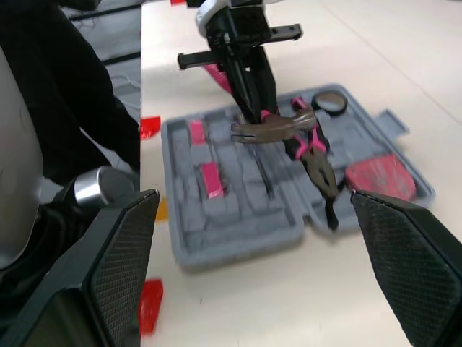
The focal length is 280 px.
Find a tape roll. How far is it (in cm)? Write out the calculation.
Position in the image: (330, 102)
Edge pixels: (312, 103), (346, 103)
Apparent span = 346 - 312 = 34 px
True span ≈ 4.4 cm
Depth = focal length · true span / apparent span = 280 · 4.4 / 34 = 36.2 cm
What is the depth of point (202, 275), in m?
0.24
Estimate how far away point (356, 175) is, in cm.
27.6
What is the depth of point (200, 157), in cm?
31.4
